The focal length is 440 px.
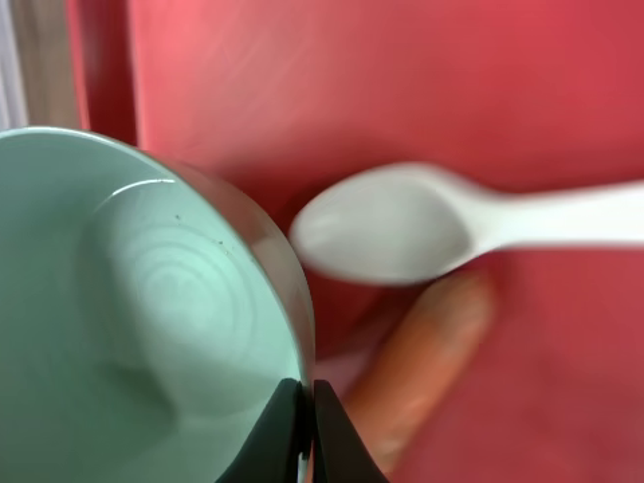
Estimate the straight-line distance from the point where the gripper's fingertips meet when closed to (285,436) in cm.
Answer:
2.9

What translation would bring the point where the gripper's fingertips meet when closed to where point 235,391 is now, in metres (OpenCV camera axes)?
(-0.025, 0.016, 0.050)

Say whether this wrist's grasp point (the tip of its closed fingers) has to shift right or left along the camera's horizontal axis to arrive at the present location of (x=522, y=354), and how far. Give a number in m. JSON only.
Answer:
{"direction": "right", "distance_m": 0.062}

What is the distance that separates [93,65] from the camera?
15.6cm

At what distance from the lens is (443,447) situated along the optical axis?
0.147 metres

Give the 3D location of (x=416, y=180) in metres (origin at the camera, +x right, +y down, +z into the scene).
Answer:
(0.026, -0.017, 0.121)

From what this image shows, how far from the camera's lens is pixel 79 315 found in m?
0.145

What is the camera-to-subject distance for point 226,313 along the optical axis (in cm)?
14.0

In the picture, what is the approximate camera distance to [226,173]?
155 mm

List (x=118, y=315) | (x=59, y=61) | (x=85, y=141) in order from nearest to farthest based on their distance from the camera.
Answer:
(x=85, y=141) < (x=118, y=315) < (x=59, y=61)

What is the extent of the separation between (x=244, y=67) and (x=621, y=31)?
102mm

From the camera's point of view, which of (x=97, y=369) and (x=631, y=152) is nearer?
(x=631, y=152)

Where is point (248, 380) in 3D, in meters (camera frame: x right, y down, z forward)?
(-0.024, 0.046, 0.142)

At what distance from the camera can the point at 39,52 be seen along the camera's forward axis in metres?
0.182

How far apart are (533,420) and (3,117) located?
0.816 feet

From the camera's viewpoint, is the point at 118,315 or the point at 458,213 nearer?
the point at 458,213

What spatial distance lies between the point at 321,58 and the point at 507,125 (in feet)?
0.186

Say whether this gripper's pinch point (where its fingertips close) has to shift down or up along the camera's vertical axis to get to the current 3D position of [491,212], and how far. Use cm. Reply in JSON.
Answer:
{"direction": "up", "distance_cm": 4.2}

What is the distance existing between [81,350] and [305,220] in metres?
0.089

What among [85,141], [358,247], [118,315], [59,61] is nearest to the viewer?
[85,141]

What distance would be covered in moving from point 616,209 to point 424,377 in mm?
64

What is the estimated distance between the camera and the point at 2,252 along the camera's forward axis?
0.409 feet

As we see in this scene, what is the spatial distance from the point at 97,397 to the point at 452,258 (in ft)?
0.405

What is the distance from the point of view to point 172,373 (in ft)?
0.492

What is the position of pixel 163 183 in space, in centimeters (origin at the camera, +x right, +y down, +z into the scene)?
(-4.9, -1.8, 13.3)

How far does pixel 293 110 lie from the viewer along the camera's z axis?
0.138 m

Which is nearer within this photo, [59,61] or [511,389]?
[511,389]
